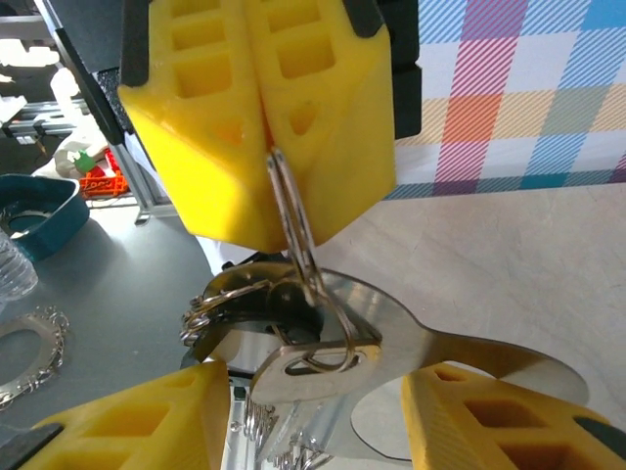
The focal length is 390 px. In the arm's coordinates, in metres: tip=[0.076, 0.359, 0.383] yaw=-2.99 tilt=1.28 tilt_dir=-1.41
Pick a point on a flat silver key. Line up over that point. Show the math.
Flat silver key: at (323, 357)
Where the gripper would land: (314, 381)
Offset right in the image ≈ 0.002 m
Offset up in the image ≈ -0.002 m
Image right, in the arm's axes = (cos(yaw), sin(yaw)) = (cos(-2.99), sin(-2.99)) = (-0.989, -0.151)
Image up, in the arm's axes = (-sin(yaw), cos(yaw)) = (0.151, -0.989)
Move = offset right * image right + offset up * image up = 0.002 * (-0.989, -0.151) + (-0.002) * (0.151, -0.989) = (-0.002, 0.002) m
New position = tip + move = (0.076, 0.359) + (-0.002, 0.002) = (0.074, 0.361) m
Distance to move = sqrt((-0.002)^2 + 0.002^2) = 0.003 m
Lined up before the move (within 0.02 m)? 0.003 < 0.02, so yes
